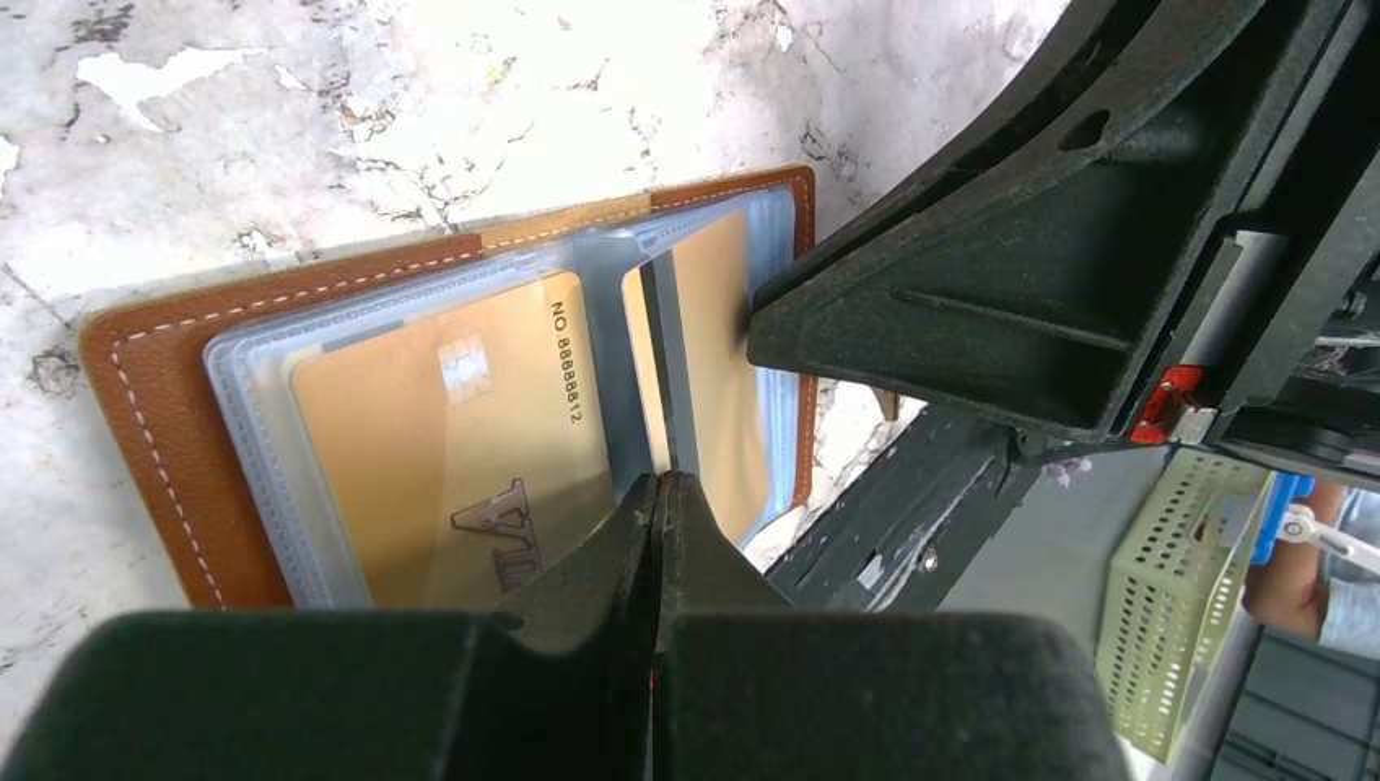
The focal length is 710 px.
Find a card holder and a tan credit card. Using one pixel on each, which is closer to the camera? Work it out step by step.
Card holder: at (145, 340), depth ≈ 9.1 cm
Tan credit card: at (448, 405), depth ≈ 11.7 cm
Depths: 9.1 < 11.7
Answer: card holder
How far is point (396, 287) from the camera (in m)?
0.111
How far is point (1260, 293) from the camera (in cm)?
13.3
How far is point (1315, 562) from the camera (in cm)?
116.6
